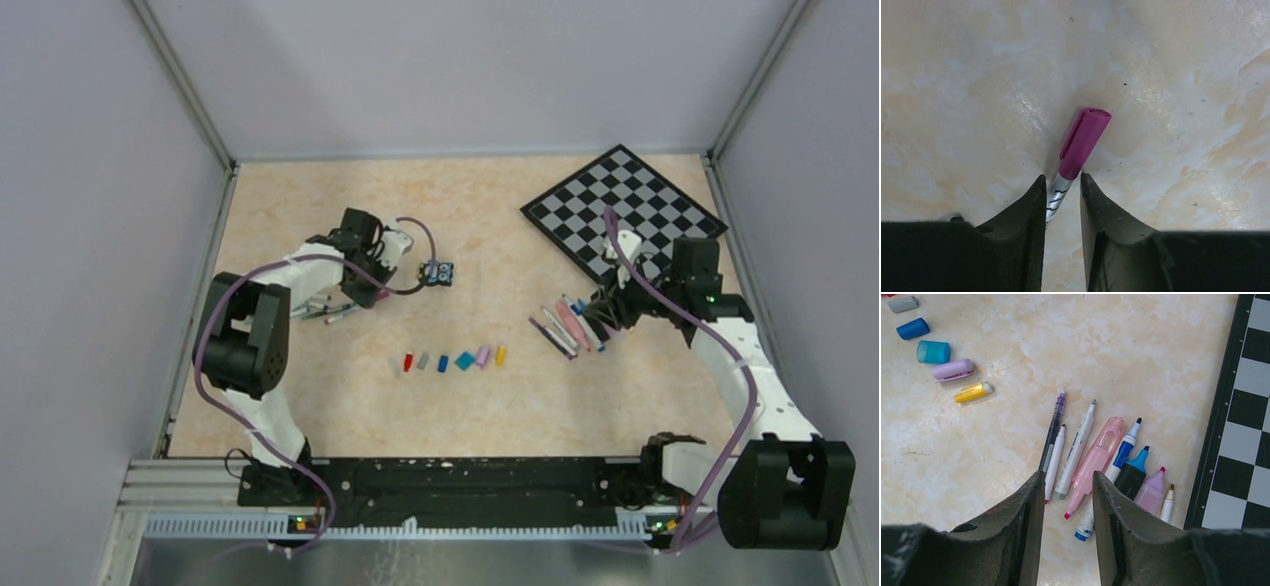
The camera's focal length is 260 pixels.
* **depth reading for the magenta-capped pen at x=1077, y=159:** 5.4 inches.
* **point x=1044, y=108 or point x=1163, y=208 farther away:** Point x=1163, y=208.
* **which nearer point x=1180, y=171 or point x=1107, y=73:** Point x=1107, y=73.
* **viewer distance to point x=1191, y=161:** 5.7 inches.
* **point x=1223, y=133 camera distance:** 5.3 inches.
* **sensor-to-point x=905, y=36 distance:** 4.7 inches.
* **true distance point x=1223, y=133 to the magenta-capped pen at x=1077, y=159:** 3.0 inches.
